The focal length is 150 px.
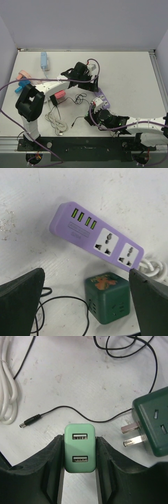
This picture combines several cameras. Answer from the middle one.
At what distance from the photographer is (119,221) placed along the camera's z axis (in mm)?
263

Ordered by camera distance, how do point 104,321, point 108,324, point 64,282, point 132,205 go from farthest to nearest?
point 108,324
point 132,205
point 64,282
point 104,321

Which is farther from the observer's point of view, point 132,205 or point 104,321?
point 132,205

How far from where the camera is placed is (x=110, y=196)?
0.246 meters

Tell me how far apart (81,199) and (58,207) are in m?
0.037

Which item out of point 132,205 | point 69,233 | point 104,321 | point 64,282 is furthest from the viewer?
point 132,205

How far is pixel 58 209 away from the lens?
211 millimetres

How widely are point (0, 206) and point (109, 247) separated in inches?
6.04

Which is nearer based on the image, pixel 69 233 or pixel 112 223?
pixel 69 233

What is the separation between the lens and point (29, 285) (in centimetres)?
11.7

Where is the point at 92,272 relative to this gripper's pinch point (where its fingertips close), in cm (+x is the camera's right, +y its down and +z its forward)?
(1.3, 1.6, 11.1)

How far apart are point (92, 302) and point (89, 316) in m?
0.056

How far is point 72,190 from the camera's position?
22.0 centimetres

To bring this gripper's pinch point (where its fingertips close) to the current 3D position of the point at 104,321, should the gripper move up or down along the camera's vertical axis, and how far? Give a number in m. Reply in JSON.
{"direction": "down", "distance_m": 0.083}

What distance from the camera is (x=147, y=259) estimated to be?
0.309 meters

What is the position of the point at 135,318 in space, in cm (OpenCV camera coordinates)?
(11.5, 15.0, 33.0)

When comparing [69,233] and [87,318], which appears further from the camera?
[87,318]

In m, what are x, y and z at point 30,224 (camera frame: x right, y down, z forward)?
(-0.071, -0.037, 0.205)

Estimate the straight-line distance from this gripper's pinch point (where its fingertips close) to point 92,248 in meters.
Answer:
0.072

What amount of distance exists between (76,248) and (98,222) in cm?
5.5

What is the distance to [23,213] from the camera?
0.200m

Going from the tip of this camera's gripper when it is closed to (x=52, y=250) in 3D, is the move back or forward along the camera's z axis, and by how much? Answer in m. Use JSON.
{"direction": "forward", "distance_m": 0.076}

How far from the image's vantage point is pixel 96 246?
22.3 cm

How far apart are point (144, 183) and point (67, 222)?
0.172 m

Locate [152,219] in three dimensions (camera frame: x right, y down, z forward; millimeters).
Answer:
(135, -65, 293)

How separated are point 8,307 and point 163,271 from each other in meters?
0.308

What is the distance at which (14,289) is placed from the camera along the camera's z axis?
0.314 feet
